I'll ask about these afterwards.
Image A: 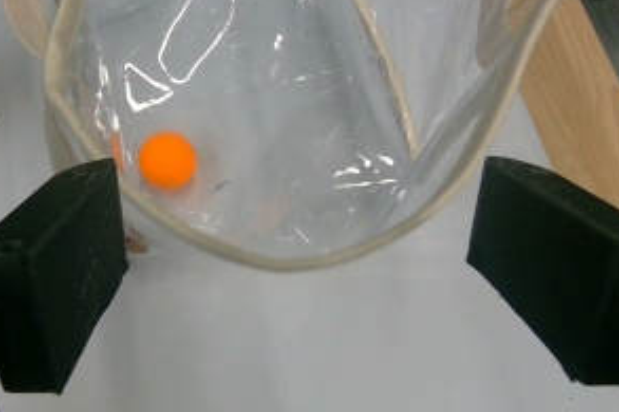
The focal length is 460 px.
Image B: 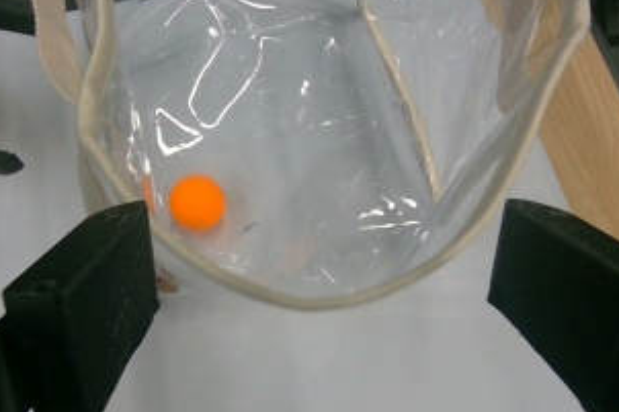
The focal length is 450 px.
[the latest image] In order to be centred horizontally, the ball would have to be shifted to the right.
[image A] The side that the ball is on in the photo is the left.
